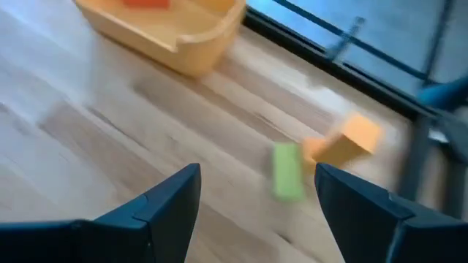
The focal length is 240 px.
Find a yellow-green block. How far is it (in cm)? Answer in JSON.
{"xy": [288, 183], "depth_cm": 25.7}
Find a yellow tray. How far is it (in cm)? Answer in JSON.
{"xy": [194, 47], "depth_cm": 24.4}
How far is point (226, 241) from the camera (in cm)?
23.4
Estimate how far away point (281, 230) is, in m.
0.246
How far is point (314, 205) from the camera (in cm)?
26.2
